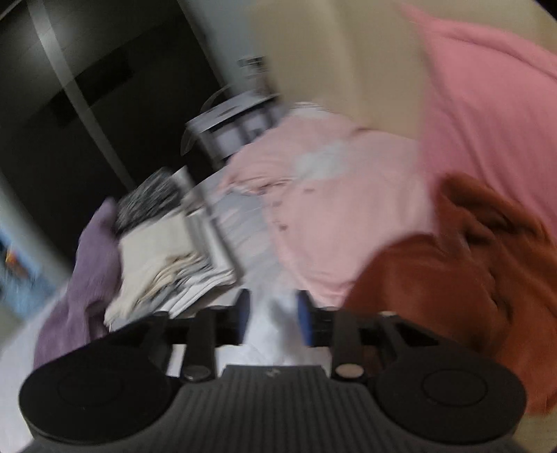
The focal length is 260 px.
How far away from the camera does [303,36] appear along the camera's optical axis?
0.56 meters

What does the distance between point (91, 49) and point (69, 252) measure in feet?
4.54

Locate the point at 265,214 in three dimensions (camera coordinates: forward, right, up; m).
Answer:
(0.580, -0.021, 0.046)

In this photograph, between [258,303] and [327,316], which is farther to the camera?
[258,303]

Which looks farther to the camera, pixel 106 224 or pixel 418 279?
pixel 106 224

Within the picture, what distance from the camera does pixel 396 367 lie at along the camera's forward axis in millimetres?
55

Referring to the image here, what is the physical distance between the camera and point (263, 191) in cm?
63.0

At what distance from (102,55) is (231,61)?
811mm

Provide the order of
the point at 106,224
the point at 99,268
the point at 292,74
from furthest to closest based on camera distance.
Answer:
1. the point at 292,74
2. the point at 106,224
3. the point at 99,268

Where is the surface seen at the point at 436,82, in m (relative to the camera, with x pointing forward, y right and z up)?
(0.273, 0.234, 0.220)

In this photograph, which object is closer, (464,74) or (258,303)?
(464,74)

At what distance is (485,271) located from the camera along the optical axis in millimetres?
208

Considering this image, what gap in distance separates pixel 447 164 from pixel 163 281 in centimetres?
50.6

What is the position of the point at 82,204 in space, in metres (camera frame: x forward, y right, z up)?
(1.371, -1.279, 0.206)

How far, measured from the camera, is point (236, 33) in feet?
3.28

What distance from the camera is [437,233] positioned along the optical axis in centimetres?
26.7

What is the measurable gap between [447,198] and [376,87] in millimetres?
363

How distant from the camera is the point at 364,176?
1.440ft

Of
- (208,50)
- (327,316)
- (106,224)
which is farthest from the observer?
(208,50)

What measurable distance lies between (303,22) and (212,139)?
584 mm

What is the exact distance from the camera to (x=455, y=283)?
0.20 meters

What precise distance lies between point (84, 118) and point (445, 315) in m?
1.80
